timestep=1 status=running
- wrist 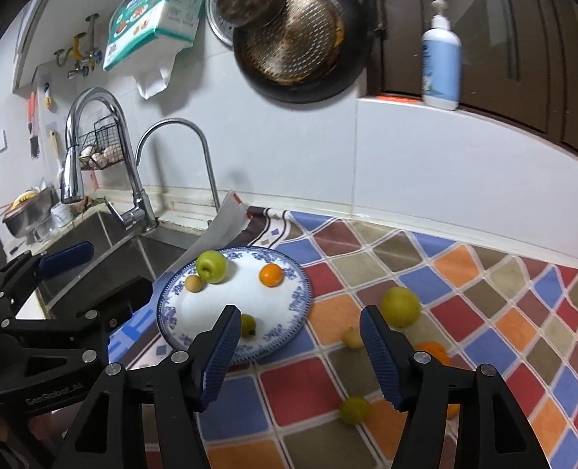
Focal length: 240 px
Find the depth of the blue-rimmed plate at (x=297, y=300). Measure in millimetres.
around 310 mm
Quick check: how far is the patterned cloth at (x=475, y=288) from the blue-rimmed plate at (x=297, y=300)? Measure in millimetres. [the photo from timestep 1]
around 287 mm
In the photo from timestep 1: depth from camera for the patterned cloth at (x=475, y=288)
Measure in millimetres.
around 299 mm
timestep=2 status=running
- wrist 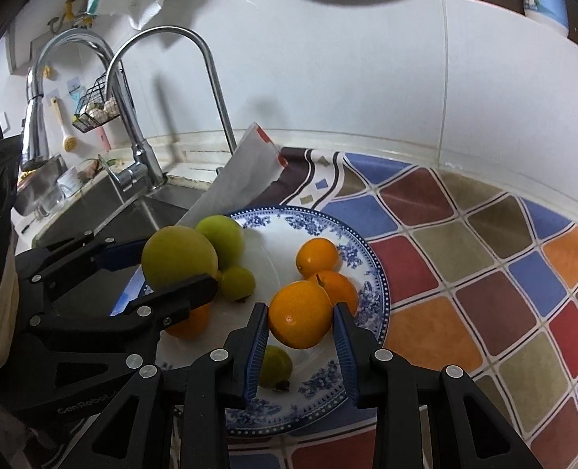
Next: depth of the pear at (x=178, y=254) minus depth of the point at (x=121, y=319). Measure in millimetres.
around 49 mm
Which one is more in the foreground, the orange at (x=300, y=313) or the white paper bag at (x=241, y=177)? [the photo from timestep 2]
the orange
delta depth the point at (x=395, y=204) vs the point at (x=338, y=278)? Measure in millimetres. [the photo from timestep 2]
around 101 mm
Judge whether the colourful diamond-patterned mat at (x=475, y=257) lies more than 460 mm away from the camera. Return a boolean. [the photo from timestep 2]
false
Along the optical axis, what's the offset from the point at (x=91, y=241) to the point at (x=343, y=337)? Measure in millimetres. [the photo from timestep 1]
around -317 mm
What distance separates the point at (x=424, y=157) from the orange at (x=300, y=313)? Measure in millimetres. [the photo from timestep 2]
around 238 mm
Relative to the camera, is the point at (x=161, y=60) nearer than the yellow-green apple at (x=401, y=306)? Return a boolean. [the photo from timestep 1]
false
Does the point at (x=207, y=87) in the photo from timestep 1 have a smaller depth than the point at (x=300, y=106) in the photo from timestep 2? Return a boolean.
false
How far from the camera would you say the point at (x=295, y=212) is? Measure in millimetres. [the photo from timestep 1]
around 447 mm
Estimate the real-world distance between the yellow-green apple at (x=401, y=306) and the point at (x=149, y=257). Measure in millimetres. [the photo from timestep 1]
around 491 mm
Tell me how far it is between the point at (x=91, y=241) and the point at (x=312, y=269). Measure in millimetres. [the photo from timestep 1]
around 675 mm
